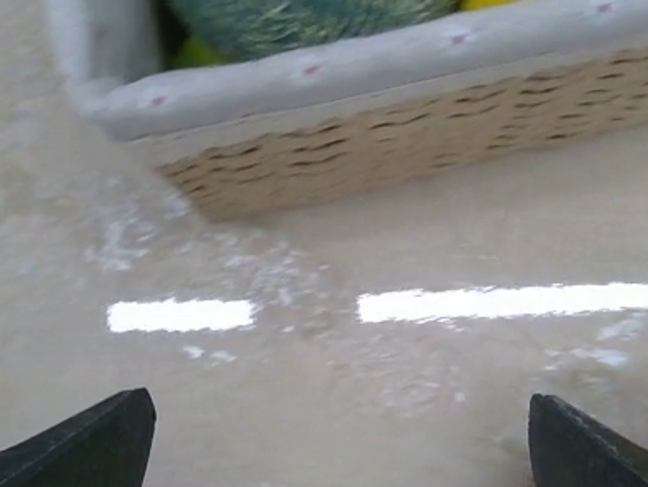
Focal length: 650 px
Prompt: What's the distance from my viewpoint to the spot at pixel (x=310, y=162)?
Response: 0.305 meters or so.

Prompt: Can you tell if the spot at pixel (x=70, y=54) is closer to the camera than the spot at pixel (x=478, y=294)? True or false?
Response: True

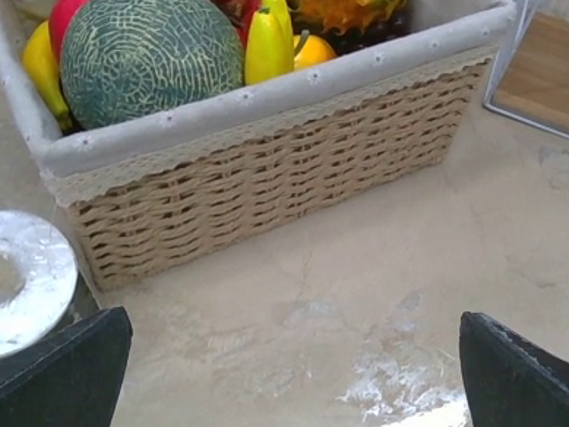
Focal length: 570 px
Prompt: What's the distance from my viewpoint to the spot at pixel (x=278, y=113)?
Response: 0.369 meters or so.

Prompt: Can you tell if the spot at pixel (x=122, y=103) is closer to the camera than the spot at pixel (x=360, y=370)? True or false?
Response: True

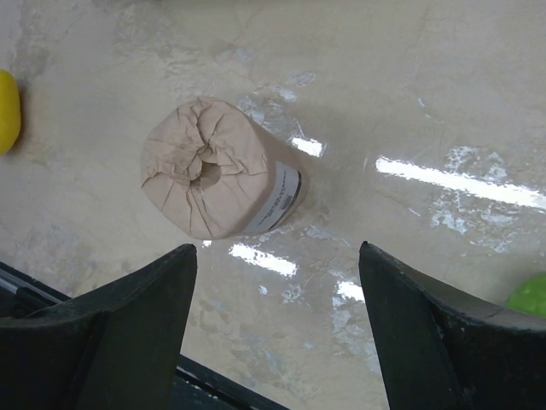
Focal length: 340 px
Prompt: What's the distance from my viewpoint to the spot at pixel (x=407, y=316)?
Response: 0.095 meters or so.

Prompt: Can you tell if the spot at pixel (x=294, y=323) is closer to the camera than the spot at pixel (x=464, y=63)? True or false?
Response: False

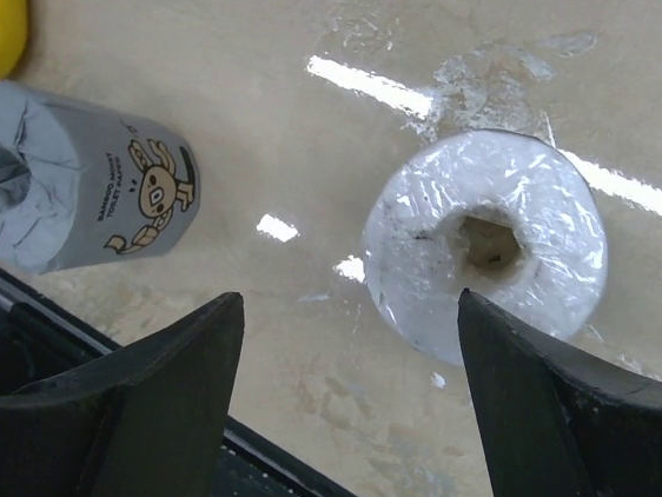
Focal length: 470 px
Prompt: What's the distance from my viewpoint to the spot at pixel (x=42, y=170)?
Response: 0.254 meters or so.

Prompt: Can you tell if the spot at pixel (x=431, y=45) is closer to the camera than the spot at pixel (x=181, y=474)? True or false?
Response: False

